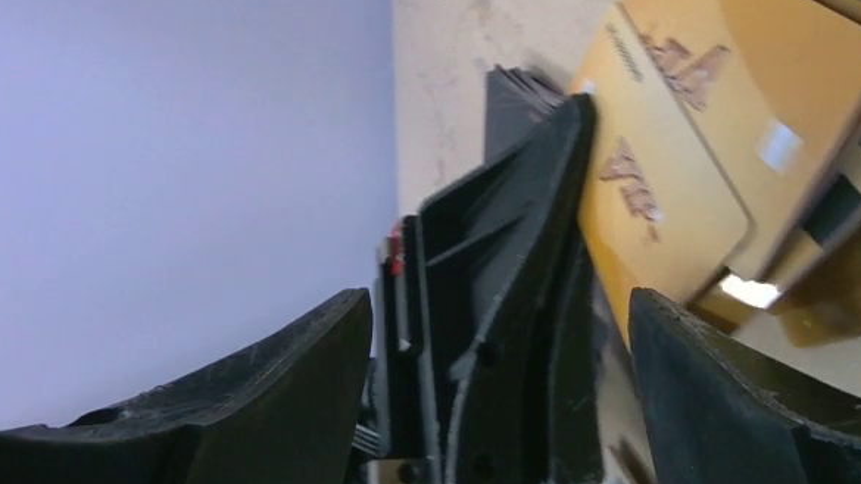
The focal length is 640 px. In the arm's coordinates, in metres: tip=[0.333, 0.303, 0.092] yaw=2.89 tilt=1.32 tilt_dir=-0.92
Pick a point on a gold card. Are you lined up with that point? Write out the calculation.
Gold card: pixel (664, 219)
Going straight down, the gripper lands at: (775, 273)
Gap right in the picture ≈ 0.004 m
Gap up in the picture ≈ 0.018 m
Picture right, in the arm's axes = (cos(yaw), sin(yaw)) = (cos(2.89), sin(2.89)) = (-0.969, 0.249)
Picture up, in the arm's axes = (-sin(yaw), cos(yaw)) = (-0.249, -0.969)
Move = gap right * picture right + gap up * picture up = 0.004 * (-0.969, 0.249) + 0.018 * (-0.249, -0.969) = (-0.008, -0.016) m
Target = tip + move = (0.333, 0.303) + (-0.008, -0.016) = (0.325, 0.287) m
Length of the move = sqrt((-0.008)^2 + (-0.016)^2) = 0.018 m
Lined up (within 0.02 m)? 0.018 < 0.02, so yes
